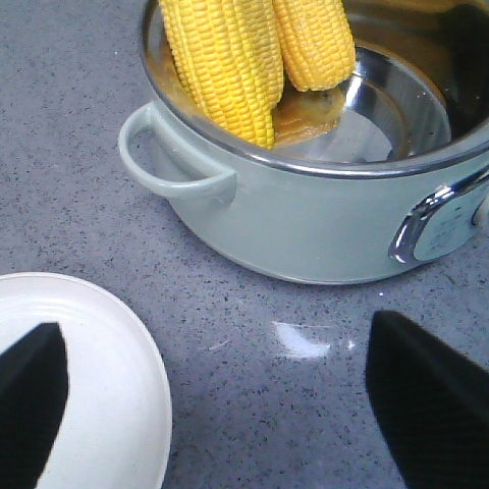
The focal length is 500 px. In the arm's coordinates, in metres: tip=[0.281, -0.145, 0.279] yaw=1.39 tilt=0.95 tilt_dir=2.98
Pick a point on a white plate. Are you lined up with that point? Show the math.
White plate: pixel (113, 438)
Going straight down, the gripper lands at: (221, 467)
Error right in the image ≈ -0.063 m
Error up in the image ≈ 0.015 m
Image right, in the arm's axes = (cos(yaw), sin(yaw)) = (cos(1.39), sin(1.39)) = (0.180, 0.984)
Image up, in the arm's axes = (-sin(yaw), cos(yaw)) = (-0.984, 0.180)
Move = error right × image right + error up × image up = -0.063 × (0.180, 0.984) + 0.015 × (-0.984, 0.180) = (-0.026, -0.059) m
Target = tip + move = (0.281, -0.145) + (-0.026, -0.059) = (0.255, -0.204) m
Distance to move = √((-0.026)² + (-0.059)²) = 0.064 m
Lined up (within 0.02 m)? 0.064 ≥ 0.02, so no
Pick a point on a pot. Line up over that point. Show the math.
Pot: pixel (363, 203)
Going straight down, the gripper lands at: (221, 467)
Error right in the image ≈ 0.073 m
Error up in the image ≈ 0.107 m
Image right, in the arm's axes = (cos(yaw), sin(yaw)) = (cos(1.39), sin(1.39)) = (0.180, 0.984)
Image up, in the arm's axes = (-sin(yaw), cos(yaw)) = (-0.984, 0.180)
Move = error right × image right + error up × image up = 0.073 × (0.180, 0.984) + 0.107 × (-0.984, 0.180) = (-0.092, 0.091) m
Target = tip + move = (0.281, -0.145) + (-0.092, 0.091) = (0.189, -0.054) m
Distance to move = √((-0.092)² + 0.091²) = 0.129 m
Lined up already (within 0.02 m)? 0.129 ≥ 0.02, so no
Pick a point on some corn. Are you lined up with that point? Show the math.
Corn: pixel (315, 36)
Going straight down, the gripper lands at: (221, 467)
Error right in the image ≈ 0.066 m
Error up in the image ≈ 0.252 m
Image right, in the arm's axes = (cos(yaw), sin(yaw)) = (cos(1.39), sin(1.39)) = (0.180, 0.984)
Image up, in the arm's axes = (-sin(yaw), cos(yaw)) = (-0.984, 0.180)
Move = error right × image right + error up × image up = 0.066 × (0.180, 0.984) + 0.252 × (-0.984, 0.180) = (-0.236, 0.110) m
Target = tip + move = (0.281, -0.145) + (-0.236, 0.110) = (0.045, -0.035) m
Distance to move = √((-0.236)² + 0.110²) = 0.260 m
Lined up (within 0.02 m)? 0.260 ≥ 0.02, so no
